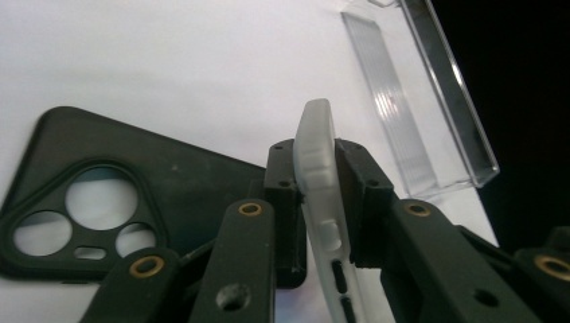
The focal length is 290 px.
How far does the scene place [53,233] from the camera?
0.406 ft

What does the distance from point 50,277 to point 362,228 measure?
126mm

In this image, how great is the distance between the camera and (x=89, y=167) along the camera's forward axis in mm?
135

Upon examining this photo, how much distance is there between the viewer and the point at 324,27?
0.333 metres

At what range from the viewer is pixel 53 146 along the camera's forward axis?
0.130 m

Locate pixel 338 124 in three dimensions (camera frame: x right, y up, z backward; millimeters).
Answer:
(53, 37, -293)

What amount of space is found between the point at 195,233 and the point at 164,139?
55mm

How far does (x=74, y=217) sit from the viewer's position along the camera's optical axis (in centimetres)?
13.3

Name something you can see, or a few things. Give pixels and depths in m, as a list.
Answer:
- black phone case (127,202): 0.146 m

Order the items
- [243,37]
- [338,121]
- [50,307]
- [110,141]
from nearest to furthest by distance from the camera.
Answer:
[50,307]
[110,141]
[243,37]
[338,121]

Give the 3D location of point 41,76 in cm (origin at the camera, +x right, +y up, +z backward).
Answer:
(-12.1, 4.3, -14.4)

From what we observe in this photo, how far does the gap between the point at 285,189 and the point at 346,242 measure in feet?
0.087

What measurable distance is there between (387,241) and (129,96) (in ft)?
0.525

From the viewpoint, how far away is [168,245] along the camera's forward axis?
147 mm

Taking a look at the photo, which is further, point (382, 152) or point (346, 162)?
point (382, 152)

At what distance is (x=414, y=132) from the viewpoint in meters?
0.395

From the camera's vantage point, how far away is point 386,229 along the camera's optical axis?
8.1cm

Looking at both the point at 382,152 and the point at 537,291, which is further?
the point at 382,152
